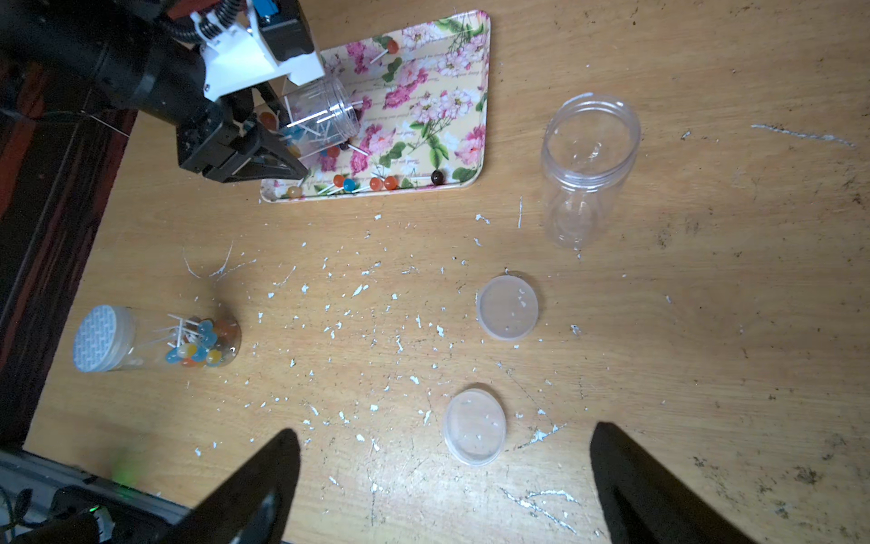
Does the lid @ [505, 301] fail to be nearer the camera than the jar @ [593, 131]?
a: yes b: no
a
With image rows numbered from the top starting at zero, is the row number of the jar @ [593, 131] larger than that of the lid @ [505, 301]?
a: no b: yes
a
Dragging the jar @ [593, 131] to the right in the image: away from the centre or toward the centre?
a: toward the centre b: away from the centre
b
